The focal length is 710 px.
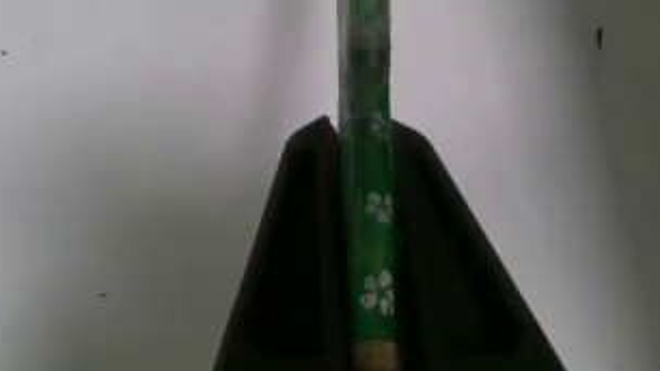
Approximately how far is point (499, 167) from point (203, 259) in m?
0.087

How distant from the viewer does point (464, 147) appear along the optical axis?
0.196 metres

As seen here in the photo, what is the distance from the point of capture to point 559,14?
7.89 inches

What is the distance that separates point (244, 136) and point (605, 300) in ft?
0.405

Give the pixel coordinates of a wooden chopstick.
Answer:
[361, 33]

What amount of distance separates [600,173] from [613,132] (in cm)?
1.3

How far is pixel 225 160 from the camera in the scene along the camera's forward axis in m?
0.173

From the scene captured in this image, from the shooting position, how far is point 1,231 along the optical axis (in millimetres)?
159

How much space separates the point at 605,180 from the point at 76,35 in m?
0.154

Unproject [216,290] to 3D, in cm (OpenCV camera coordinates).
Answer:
(-2.9, 2.6, 17.7)

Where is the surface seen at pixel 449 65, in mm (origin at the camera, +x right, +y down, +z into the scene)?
(33, -33, 191)

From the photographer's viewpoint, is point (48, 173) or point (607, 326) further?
point (607, 326)

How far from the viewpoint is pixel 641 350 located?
0.224m

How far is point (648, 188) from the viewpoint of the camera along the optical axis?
0.217 metres

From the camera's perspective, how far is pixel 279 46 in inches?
6.88

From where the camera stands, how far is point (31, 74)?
15.7cm
